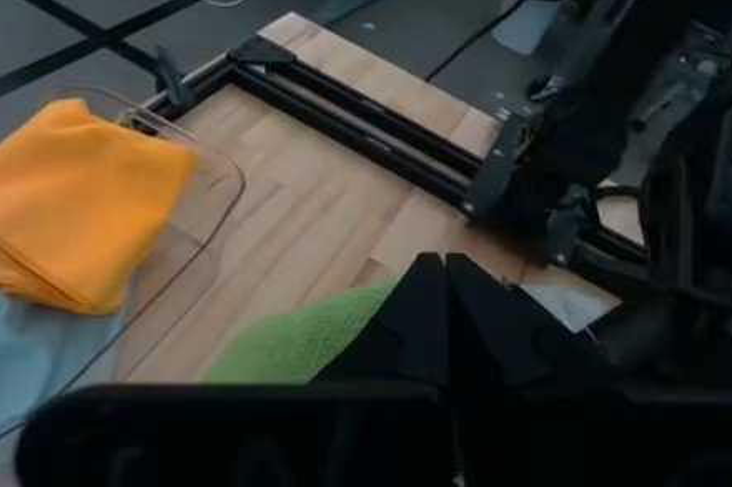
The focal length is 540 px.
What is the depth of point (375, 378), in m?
0.061
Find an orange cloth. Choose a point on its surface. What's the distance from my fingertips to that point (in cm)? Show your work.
Where the fingertips would meet: at (452, 287), depth ≈ 11.0 cm
Orange cloth: at (59, 206), depth ≈ 36.9 cm
Forward = object depth - fingertip depth = 36.9 - 11.0 = 25.9 cm
Right of the fingertips ≈ -24.7 cm
Down from the fingertips ≈ -0.9 cm
Distance = sqrt(forward^2 + right^2 + down^2) = sqrt(25.9^2 + (-24.7)^2 + (-0.9)^2) = 35.8 cm
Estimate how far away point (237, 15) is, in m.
2.371
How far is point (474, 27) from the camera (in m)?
2.885
